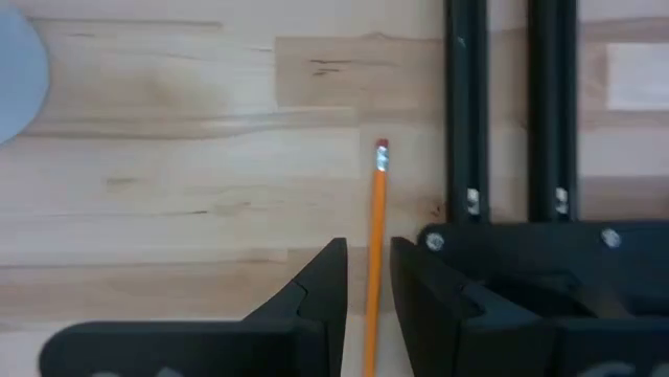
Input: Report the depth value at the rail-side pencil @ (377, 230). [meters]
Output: Approximately 0.220 m
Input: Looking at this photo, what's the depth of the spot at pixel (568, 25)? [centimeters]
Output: Approximately 20.6 cm
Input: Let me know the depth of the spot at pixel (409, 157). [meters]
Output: Approximately 0.223 m
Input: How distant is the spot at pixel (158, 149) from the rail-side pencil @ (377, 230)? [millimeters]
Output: Approximately 149 mm
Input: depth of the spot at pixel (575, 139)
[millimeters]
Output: Approximately 209 mm
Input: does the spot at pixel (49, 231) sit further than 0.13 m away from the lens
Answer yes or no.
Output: Yes
